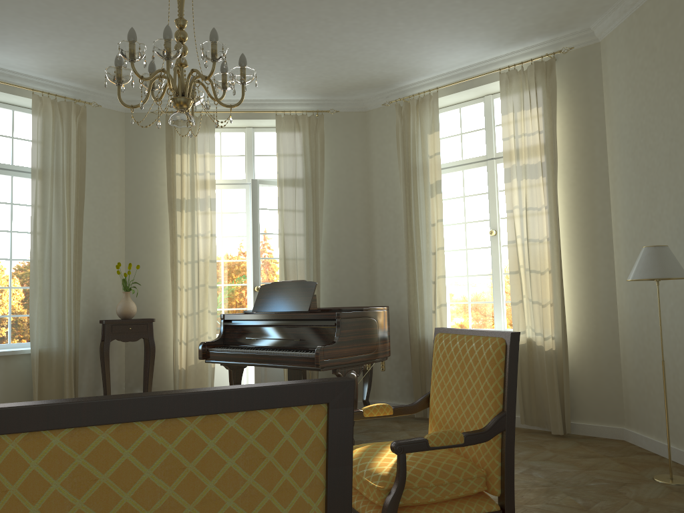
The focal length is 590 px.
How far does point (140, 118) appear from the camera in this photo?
6855 mm

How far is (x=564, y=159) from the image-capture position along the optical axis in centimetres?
547

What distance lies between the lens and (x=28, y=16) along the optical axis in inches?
188

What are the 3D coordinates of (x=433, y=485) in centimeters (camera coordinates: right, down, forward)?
(36, 90, 232)

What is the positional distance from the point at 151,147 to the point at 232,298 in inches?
78.2

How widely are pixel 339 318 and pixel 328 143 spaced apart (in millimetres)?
3003

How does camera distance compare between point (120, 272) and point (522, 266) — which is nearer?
point (522, 266)

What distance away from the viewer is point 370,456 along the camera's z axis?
2.53 meters

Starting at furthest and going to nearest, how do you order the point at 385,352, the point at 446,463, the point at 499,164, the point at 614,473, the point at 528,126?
the point at 499,164
the point at 528,126
the point at 385,352
the point at 614,473
the point at 446,463

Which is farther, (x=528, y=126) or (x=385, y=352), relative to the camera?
(x=528, y=126)

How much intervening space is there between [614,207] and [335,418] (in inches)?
186

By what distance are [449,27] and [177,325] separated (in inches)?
163

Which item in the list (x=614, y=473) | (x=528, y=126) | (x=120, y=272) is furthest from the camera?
(x=120, y=272)

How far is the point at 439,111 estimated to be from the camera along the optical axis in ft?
22.1

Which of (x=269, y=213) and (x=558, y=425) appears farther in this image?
(x=269, y=213)

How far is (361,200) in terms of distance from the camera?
696cm

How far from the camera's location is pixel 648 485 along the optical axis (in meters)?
3.81

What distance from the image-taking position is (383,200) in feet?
22.4

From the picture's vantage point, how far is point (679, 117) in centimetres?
423

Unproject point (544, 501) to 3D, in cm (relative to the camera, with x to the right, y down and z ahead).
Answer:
(122, 148, 358)

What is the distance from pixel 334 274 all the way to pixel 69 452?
19.5 feet

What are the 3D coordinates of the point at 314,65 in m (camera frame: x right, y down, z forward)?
(-0.27, -1.91, 5.92)

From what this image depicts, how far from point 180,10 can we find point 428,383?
4391 mm
